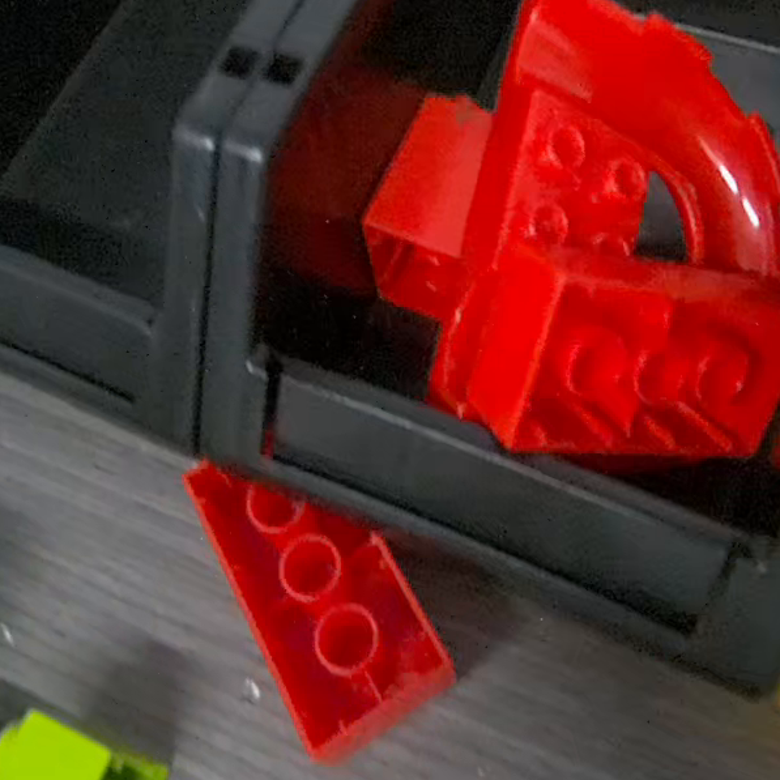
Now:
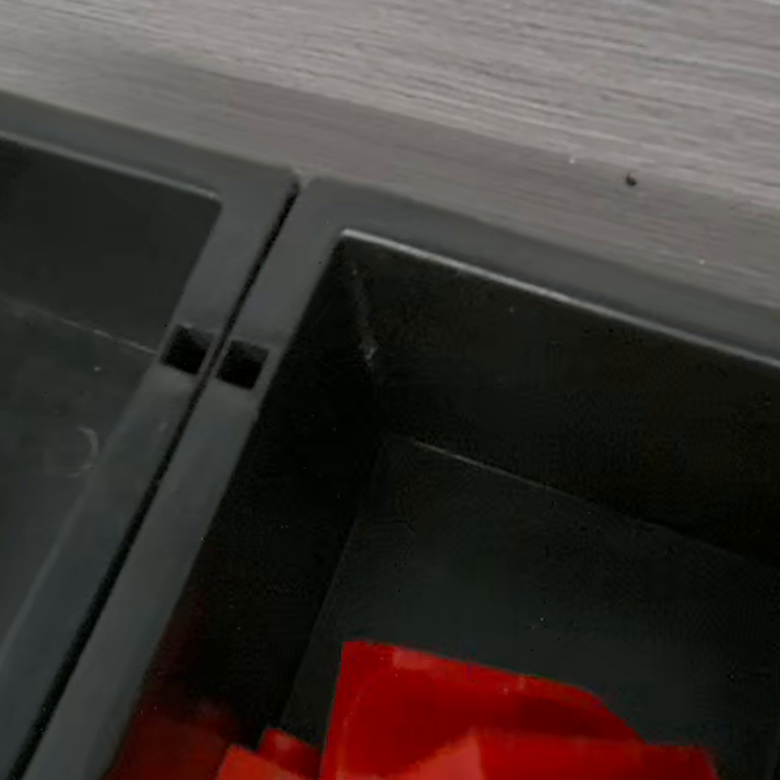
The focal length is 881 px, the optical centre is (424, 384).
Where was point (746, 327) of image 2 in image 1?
out of view
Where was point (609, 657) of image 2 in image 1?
hidden
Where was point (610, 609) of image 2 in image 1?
hidden
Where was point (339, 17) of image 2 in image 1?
out of view
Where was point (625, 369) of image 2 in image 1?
out of view
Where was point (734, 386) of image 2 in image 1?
out of view
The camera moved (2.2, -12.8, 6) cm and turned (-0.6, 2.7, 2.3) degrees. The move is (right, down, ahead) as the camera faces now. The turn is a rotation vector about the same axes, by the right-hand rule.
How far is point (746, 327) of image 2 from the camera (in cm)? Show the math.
In image 1: out of view, so can't triangulate
Estimated depth: about 13.1 cm
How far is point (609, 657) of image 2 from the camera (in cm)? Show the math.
In image 1: hidden, so can't triangulate
Estimated depth: about 18.6 cm
